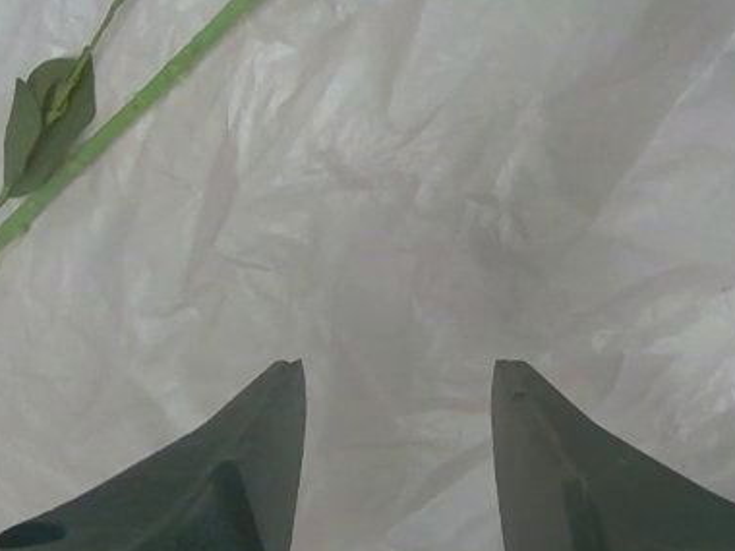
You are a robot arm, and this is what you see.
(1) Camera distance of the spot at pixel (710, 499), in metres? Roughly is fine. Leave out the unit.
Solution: 0.08
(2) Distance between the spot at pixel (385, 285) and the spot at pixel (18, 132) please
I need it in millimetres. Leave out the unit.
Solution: 125
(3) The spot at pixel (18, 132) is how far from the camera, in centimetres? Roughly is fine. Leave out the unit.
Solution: 26
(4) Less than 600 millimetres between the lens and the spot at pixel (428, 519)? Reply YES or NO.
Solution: YES
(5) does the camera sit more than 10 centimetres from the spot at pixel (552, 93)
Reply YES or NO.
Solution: YES
